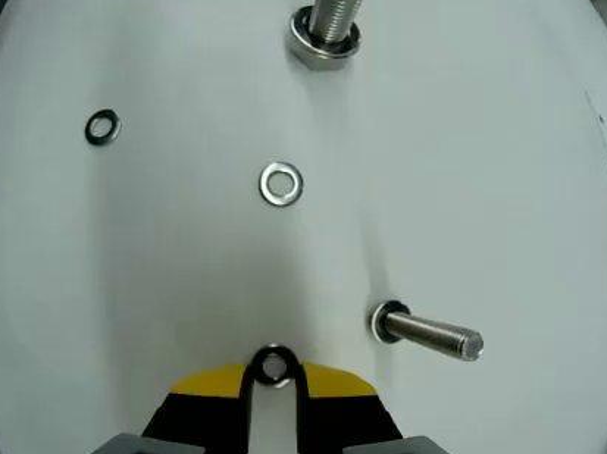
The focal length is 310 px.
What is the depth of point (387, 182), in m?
0.134
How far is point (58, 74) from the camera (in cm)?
13.3
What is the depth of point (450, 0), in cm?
16.1
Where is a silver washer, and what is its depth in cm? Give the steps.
Position in the image: (279, 168)
Edge pixels: (259, 184), (303, 184)
Apparent size = 303 - 259 = 44 px
Actual size ≈ 1.9 cm
Depth = focal length × actual size / apparent size = 310 × 1.9 / 44 = 13.4 cm
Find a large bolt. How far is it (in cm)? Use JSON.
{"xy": [325, 33], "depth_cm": 12.0}
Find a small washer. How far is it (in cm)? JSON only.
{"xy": [99, 141], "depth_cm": 12.8}
